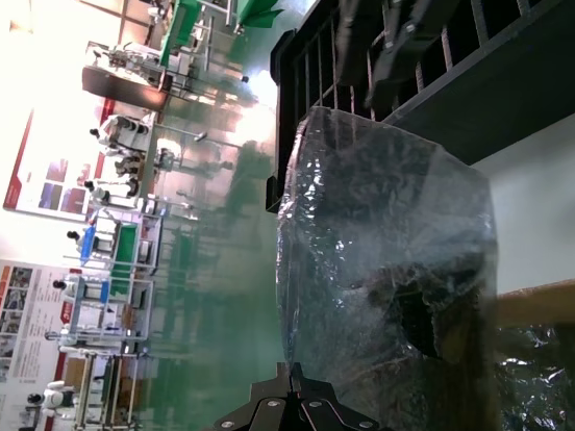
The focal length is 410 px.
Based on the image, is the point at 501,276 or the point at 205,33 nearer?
the point at 501,276

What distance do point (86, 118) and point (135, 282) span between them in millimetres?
3163

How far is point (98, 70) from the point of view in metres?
6.350

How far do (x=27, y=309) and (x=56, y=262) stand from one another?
830mm

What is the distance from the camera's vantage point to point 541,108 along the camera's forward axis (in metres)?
0.408

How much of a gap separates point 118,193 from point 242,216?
3680 millimetres

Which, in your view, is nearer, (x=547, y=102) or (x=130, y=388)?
(x=547, y=102)

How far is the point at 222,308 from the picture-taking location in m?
3.559

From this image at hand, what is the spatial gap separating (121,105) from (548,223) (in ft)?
25.596

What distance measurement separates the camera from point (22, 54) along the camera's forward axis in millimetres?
6867

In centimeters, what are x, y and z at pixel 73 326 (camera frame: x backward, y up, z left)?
(-579.8, -162.3, 313.2)

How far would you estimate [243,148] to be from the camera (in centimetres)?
391.8

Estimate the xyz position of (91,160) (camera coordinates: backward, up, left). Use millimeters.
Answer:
(-7035, 956, 3437)

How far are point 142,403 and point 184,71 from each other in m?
4.906

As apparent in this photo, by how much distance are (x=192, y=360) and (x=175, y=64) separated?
14.280ft

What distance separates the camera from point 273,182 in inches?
26.46

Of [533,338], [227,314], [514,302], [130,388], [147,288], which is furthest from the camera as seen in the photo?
[147,288]

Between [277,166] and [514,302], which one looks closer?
[514,302]

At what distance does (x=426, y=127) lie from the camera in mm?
441

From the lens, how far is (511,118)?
0.423 metres

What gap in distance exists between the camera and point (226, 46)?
5101 millimetres

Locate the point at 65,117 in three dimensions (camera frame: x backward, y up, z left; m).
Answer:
(-6.990, 1.716, 3.877)

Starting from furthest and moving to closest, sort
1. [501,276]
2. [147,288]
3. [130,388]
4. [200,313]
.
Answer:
[147,288] > [130,388] > [200,313] > [501,276]
